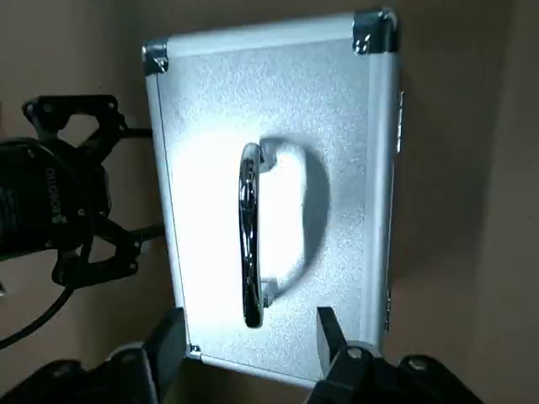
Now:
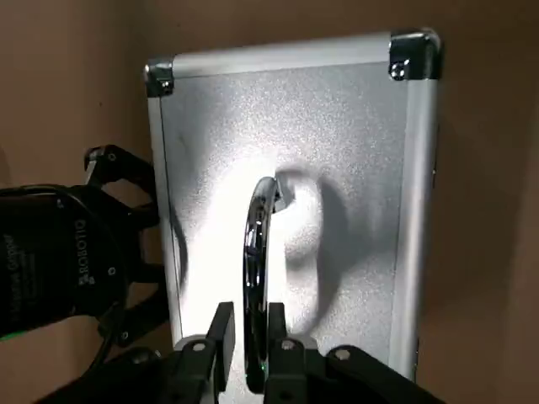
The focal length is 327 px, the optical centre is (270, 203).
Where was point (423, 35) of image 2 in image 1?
[382, 14]
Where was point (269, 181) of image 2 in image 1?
[254, 147]
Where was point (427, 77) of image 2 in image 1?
[386, 51]
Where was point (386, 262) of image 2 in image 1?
[356, 214]
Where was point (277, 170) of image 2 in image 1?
[261, 137]
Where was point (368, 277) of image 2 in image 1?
[341, 228]
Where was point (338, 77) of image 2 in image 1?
[310, 53]
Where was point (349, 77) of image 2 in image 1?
[319, 52]
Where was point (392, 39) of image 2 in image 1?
[356, 18]
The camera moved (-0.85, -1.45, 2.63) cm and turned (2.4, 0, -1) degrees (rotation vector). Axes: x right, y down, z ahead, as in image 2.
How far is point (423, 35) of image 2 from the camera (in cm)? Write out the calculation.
Same point in image 1: (382, 14)
Lens distortion: small
Corrected for the turn = (382, 14) rotated by (-2.4, 0, 1) degrees = (383, 34)
Parallax in x = 383 - 423 = -40 px
Pixels from centre = 383 - 270 = 113 px
Depth = (focal length * move right - pixels from centre * move ahead) / parallax = (327 * (-0.85) - 113 * 2.63) / (-40) = (-277.95 - 297.19) / (-40) = -575.14 / (-40) = 14.4 cm
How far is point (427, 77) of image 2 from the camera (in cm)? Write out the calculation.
Same point in image 1: (386, 51)
Lens distortion: small
Corrected for the turn = (386, 51) rotated by (-2.4, 0, 1) degrees = (386, 69)
Parallax in x = 386 - 427 = -41 px
Pixels from centre = 386 - 270 = 116 px
Depth = (focal length * move right - pixels from centre * move ahead) / parallax = (327 * (-0.85) - 116 * 2.63) / (-41) = (-277.95 - 305.08) / (-41) = -583.03 / (-41) = 14.2 cm
